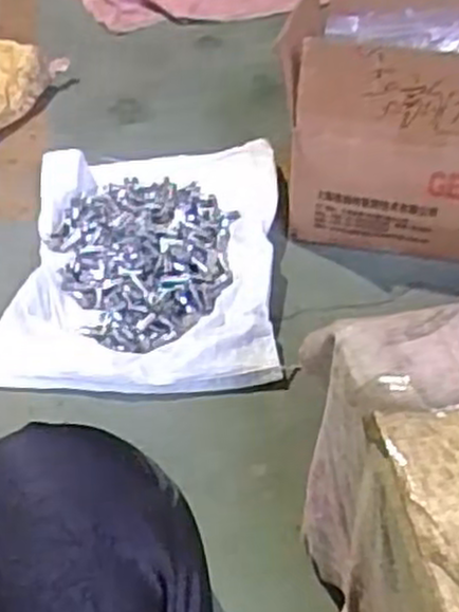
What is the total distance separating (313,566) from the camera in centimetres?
74.3

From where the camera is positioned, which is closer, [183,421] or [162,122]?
[183,421]

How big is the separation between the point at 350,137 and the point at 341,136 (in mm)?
12

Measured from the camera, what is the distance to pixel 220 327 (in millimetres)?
1043

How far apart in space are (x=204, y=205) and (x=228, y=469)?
1.614 feet

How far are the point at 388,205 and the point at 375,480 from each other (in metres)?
0.67

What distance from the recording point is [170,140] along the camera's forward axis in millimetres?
1439

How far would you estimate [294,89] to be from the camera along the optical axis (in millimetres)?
1101

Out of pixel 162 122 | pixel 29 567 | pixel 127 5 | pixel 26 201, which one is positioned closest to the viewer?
pixel 29 567

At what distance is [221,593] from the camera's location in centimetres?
76.2

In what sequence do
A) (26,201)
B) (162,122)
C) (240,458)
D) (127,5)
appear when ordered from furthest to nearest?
(127,5), (162,122), (26,201), (240,458)

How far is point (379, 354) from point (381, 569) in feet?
0.48

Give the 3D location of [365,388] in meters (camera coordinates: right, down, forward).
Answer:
(0.090, 0.056, 0.540)

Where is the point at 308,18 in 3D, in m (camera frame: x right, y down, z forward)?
(0.096, -0.345, 1.082)

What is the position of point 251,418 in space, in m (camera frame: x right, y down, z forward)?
(0.026, 0.133, 0.953)

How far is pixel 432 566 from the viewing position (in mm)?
412

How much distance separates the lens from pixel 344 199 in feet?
3.69

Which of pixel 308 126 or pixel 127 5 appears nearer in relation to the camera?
pixel 308 126

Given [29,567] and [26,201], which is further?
[26,201]

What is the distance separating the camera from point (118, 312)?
3.519 feet

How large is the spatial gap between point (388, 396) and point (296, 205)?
2.279ft

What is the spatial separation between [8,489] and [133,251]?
0.84 metres

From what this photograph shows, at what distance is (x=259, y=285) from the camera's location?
3.535 feet
